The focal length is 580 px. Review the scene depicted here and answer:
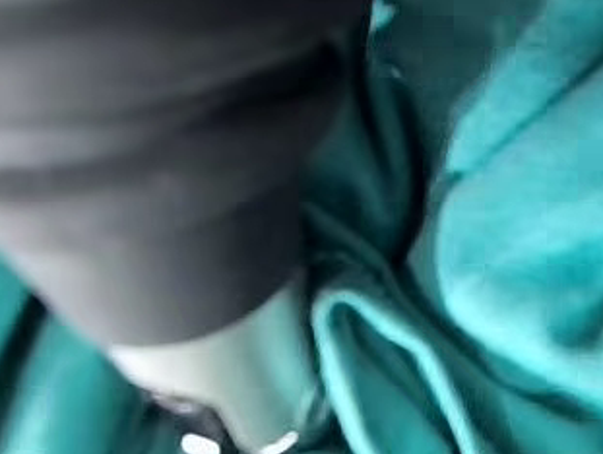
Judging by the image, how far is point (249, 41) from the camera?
70 millimetres

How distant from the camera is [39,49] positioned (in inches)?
2.66

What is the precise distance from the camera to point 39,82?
6.9 cm

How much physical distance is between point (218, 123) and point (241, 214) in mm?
14

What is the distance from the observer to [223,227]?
0.084m

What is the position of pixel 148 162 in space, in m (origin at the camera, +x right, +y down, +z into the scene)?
(-0.018, -0.008, 0.076)

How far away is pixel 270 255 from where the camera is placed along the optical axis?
0.291ft

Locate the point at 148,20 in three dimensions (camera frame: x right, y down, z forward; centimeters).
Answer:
(-1.6, -2.3, 6.7)

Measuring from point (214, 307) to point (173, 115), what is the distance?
0.030 metres

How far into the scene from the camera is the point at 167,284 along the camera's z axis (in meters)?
0.087

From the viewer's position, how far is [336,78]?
0.268 ft

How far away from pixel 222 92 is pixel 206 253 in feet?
0.075

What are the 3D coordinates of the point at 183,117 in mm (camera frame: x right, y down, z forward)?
(-14, -13, 74)

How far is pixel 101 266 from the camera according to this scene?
85 millimetres

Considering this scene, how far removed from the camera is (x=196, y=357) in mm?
93
